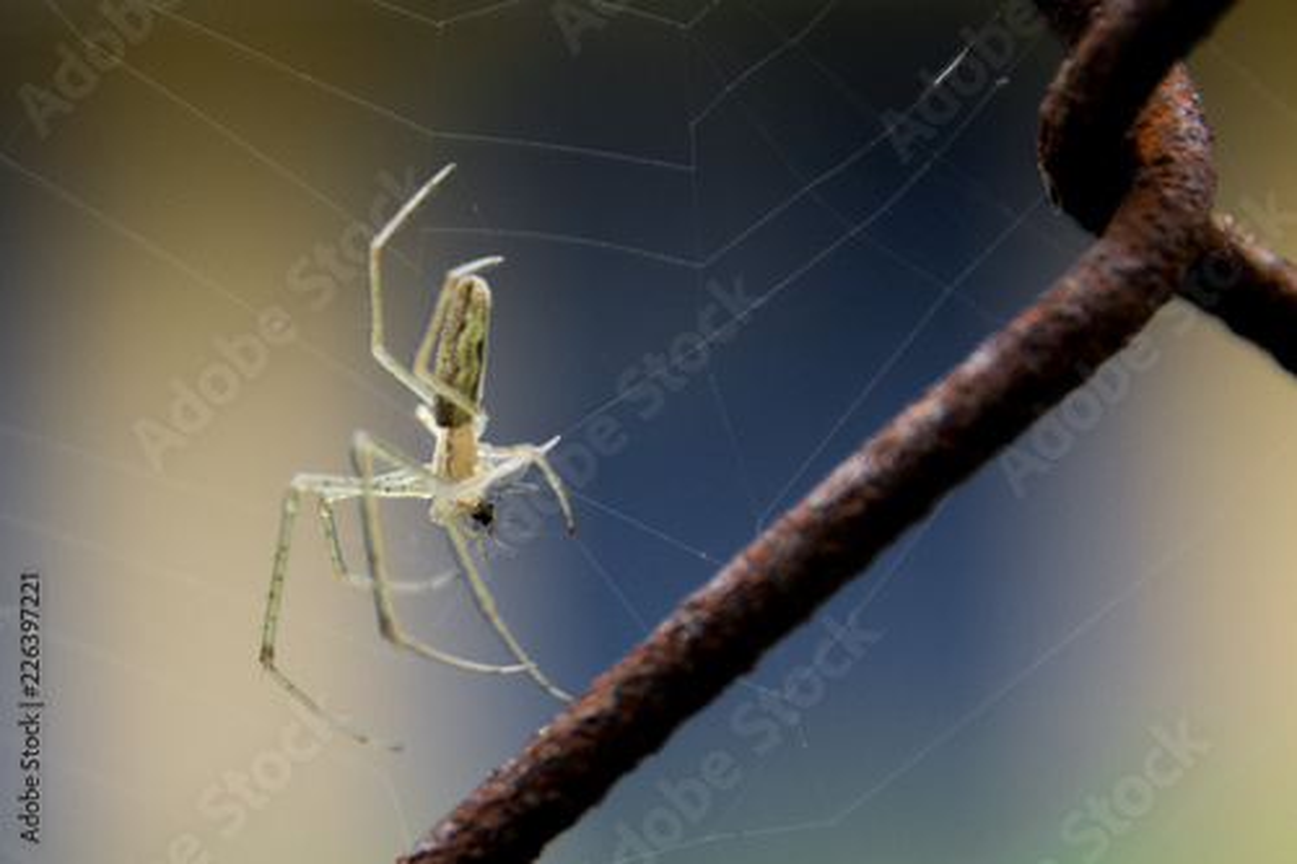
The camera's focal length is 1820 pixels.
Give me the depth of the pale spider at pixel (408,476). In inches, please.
Around 2.3 inches.
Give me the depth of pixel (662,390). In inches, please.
Around 2.3 inches.
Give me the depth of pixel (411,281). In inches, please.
Around 2.6 inches.
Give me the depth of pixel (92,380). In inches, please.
Around 2.5 inches.
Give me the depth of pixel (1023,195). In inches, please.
Around 2.5 inches.
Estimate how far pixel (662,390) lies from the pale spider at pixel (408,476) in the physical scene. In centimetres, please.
Around 0.9 centimetres.
